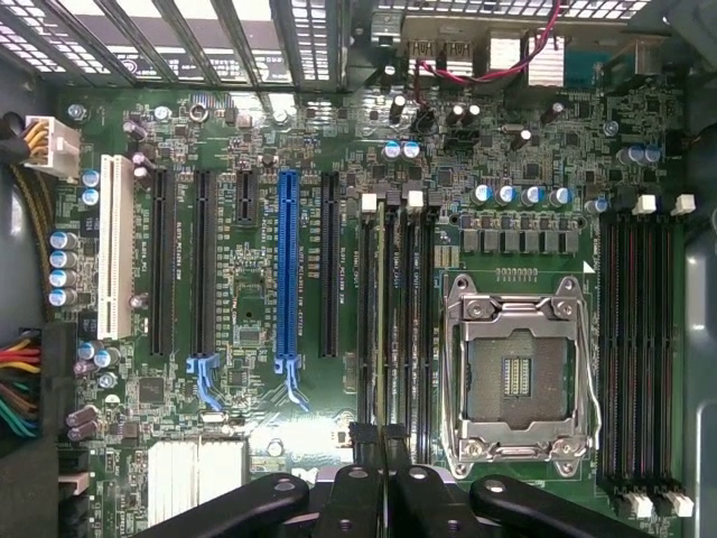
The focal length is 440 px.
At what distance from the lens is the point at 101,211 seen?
0.663 ft

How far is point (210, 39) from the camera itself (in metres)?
0.176

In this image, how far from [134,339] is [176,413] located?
4.2cm

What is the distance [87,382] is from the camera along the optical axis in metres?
0.214

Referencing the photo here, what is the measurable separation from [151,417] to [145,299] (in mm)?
58

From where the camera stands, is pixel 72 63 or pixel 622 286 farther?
pixel 622 286

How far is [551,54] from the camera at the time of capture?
19.7 cm

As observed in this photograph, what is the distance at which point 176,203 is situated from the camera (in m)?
0.217

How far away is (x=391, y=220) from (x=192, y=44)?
11.5 centimetres

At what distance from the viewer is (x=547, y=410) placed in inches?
8.72

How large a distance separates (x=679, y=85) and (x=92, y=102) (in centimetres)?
30.2

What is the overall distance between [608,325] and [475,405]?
7.9 cm

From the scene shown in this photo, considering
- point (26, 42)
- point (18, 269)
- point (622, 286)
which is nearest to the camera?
point (26, 42)

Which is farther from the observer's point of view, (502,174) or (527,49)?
(502,174)

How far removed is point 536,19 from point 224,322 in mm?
198

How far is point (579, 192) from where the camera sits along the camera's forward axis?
8.92 inches

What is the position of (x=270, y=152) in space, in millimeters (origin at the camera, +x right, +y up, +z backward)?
(-43, 60, -220)

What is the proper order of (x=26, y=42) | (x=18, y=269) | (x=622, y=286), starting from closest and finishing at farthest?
(x=26, y=42) < (x=18, y=269) < (x=622, y=286)

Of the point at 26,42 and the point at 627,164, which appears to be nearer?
the point at 26,42

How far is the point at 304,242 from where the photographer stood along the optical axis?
0.220m

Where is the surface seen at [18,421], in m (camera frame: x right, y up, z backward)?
(-0.142, -0.062, -0.183)

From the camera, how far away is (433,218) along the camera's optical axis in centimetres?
21.1

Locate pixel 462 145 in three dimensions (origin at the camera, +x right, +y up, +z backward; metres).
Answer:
(0.053, 0.065, -0.221)
